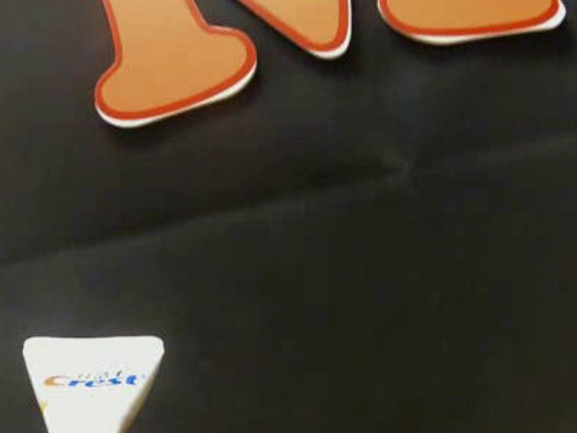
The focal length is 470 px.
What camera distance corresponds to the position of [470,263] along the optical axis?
0.879 feet

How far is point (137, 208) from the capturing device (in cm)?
29.4

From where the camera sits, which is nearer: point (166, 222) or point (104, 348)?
point (104, 348)

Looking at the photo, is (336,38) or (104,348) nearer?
(104,348)

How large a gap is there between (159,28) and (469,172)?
226 mm

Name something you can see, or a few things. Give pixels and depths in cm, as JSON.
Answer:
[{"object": "tube", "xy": [93, 391], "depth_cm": 13.8}]

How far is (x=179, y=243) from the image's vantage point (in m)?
0.290

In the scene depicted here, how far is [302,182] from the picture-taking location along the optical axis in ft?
0.921

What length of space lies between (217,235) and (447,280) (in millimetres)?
149

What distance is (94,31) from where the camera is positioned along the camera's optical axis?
0.299 metres

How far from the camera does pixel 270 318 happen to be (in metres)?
0.283

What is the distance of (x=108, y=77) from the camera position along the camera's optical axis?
0.970 ft

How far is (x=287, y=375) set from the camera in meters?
0.281

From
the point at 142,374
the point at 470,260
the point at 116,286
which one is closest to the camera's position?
the point at 142,374

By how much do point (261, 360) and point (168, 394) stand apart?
7.4cm

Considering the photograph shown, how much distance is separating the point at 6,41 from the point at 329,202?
11.71 inches

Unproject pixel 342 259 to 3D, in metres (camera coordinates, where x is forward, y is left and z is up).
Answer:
(0.278, -0.034, -0.028)

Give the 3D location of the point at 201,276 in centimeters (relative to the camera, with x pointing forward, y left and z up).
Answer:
(28.9, 5.5, -4.3)
